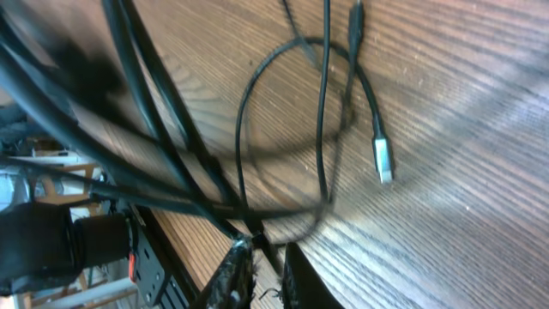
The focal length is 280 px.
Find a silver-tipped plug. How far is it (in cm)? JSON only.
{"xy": [382, 154], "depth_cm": 18.9}
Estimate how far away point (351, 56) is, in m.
0.204
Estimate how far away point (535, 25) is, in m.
0.141
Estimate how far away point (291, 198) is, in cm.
23.9
